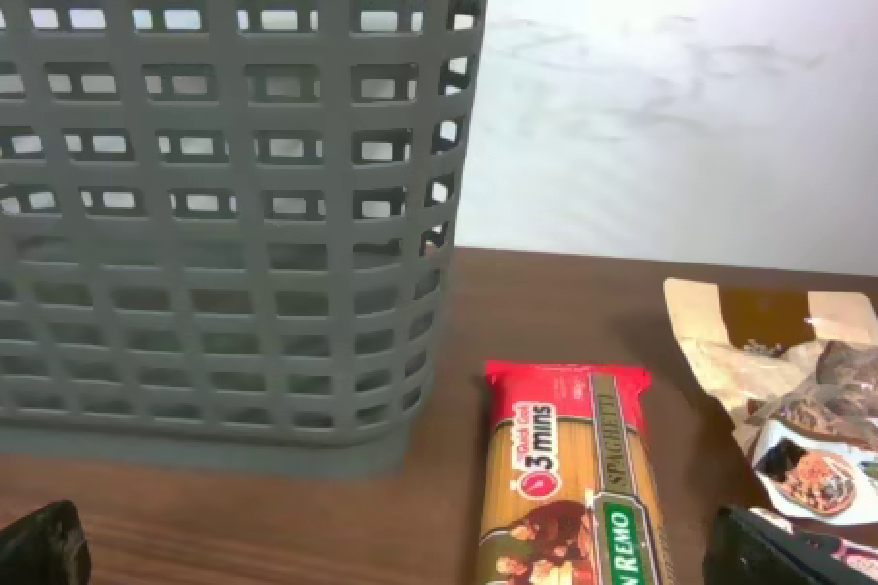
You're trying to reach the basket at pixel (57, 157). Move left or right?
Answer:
left
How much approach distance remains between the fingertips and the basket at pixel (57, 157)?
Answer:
6.6 inches
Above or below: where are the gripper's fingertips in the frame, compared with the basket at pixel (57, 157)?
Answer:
below
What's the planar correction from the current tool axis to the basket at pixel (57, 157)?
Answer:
left 5.2 inches, up 0.9 inches
